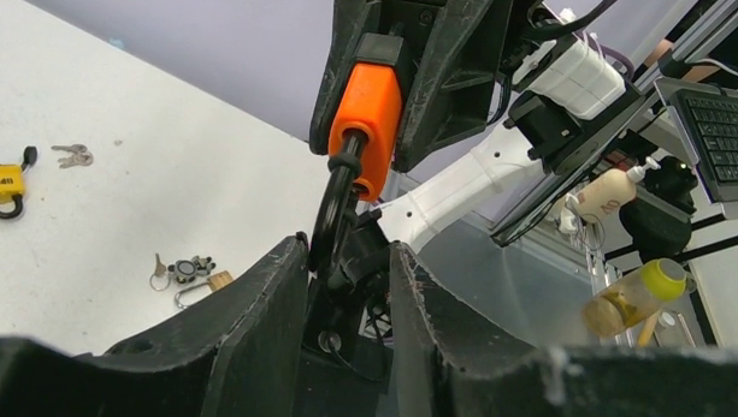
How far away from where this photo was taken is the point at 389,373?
0.676 meters

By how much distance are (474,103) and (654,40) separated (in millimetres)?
634

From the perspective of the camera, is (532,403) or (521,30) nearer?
(532,403)

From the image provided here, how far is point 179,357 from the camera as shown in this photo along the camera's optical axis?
0.216 feet

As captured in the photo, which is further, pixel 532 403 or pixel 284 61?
pixel 284 61

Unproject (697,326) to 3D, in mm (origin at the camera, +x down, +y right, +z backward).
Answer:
(574, 1604, -2555)

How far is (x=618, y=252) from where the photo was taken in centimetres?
173.9

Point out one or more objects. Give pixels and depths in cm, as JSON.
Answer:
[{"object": "orange-and-black padlock", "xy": [365, 124], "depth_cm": 15.7}]

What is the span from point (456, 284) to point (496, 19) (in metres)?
0.660

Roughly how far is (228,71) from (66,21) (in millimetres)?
286

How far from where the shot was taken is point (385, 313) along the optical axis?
28.72 inches

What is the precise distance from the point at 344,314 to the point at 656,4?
0.594 m

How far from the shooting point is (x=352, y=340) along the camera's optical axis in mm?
677

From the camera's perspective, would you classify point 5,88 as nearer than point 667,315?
Yes

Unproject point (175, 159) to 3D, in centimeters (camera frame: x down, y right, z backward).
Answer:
(-7.0, -27.5, -73.3)

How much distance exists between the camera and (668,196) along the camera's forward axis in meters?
1.379

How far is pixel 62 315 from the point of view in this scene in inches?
21.44

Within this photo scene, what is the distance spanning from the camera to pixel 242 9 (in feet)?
2.602
